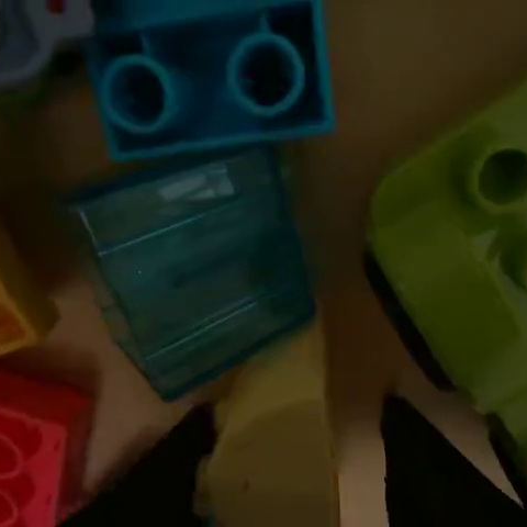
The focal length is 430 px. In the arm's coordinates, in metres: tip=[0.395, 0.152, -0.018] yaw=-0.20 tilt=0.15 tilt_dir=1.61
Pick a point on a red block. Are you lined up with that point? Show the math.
Red block: at (13, 430)
Spot straight below the gripper: (302, 416)
Error right in the picture ≈ -0.061 m
Error up in the picture ≈ 0.003 m
Picture right, in the arm's axes = (cos(yaw), sin(yaw)) = (cos(-0.20), sin(-0.20)) = (0.980, -0.199)
Picture up, in the arm's axes = (-sin(yaw), cos(yaw)) = (0.199, 0.980)
Move = error right × picture right + error up × picture up = -0.061 × (0.980, -0.199) + 0.003 × (0.199, 0.980) = (-0.059, 0.015) m
New position = tip + move = (0.395, 0.152) + (-0.059, 0.015) = (0.336, 0.167) m
Distance to move = √((-0.059)² + 0.015²) = 0.061 m
Lined up (within 0.02 m)? 0.061 ≥ 0.02, so no
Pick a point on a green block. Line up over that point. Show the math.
Green block: at (506, 230)
Spot straight below the gripper: (302, 416)
Error right in the picture ≈ 0.029 m
Error up in the picture ≈ 0.049 m
Picture right, in the arm's axes = (cos(yaw), sin(yaw)) = (cos(-0.20), sin(-0.20)) = (0.980, -0.199)
Picture up, in the arm's axes = (-sin(yaw), cos(yaw)) = (0.199, 0.980)
Move = error right × picture right + error up × picture up = 0.029 × (0.980, -0.199) + 0.049 × (0.199, 0.980) = (0.038, 0.042) m
New position = tip + move = (0.395, 0.152) + (0.038, 0.042) = (0.433, 0.194) m
Distance to move = √(0.038² + 0.042²) = 0.057 m
Lined up already (within 0.02 m)? 0.057 ≥ 0.02, so no
